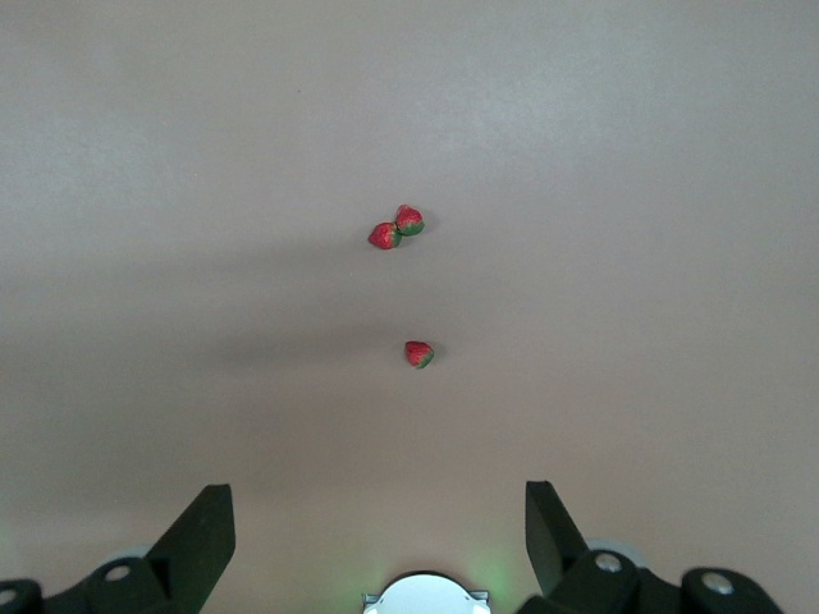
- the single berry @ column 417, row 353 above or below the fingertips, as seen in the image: above
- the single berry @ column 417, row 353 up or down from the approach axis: down
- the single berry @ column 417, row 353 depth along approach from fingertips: 446 mm
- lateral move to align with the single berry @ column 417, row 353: 21 mm to the right
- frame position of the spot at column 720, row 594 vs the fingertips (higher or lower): lower
